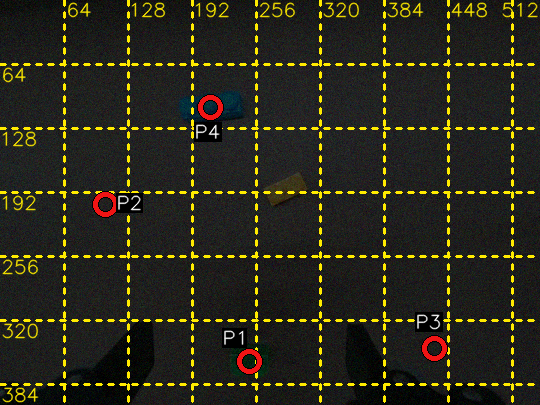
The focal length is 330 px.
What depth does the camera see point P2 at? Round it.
It's about 22 inches away.

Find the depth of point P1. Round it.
Around 21 inches.

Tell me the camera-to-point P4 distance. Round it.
Approximately 19 inches.

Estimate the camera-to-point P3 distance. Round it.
That's 22 inches.

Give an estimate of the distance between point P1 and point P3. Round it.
It comes to 12 inches.

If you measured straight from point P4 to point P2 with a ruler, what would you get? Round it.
It comes to 10 inches.

